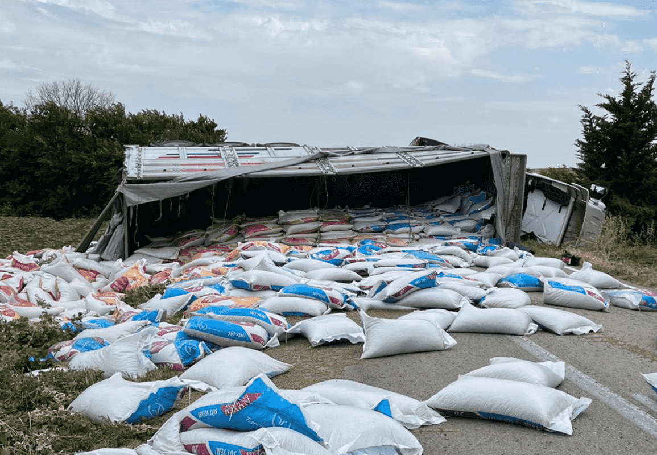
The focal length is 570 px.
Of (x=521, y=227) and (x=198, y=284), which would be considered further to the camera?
(x=521, y=227)

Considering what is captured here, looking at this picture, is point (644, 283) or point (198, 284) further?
point (644, 283)

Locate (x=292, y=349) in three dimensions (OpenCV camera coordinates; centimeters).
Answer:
(-30, 100, 467)

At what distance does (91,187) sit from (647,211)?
20568 millimetres

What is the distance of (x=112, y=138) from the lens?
23938 millimetres

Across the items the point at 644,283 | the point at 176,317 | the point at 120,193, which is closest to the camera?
the point at 176,317

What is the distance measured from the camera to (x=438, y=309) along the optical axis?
17.8ft

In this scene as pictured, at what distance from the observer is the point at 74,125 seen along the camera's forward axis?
2338 cm

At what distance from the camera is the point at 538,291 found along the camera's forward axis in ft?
21.7

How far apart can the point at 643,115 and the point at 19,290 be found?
19.2 metres

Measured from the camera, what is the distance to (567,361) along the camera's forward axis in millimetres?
4363

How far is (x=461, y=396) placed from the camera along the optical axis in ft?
10.7

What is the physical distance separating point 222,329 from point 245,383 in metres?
0.88

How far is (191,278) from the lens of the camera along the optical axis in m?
7.18

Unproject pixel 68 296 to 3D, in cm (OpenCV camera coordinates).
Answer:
(-319, 84, 699)

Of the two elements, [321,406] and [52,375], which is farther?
[52,375]

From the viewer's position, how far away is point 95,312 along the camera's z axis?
606cm

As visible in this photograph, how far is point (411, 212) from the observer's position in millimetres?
11969

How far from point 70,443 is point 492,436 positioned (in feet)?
7.31

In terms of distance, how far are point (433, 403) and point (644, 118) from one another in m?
19.1

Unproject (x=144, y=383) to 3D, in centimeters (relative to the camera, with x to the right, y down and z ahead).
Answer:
(-109, 93, 338)

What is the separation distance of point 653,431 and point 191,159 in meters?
9.09

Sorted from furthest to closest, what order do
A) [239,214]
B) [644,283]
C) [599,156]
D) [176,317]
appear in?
[599,156] > [239,214] > [644,283] > [176,317]
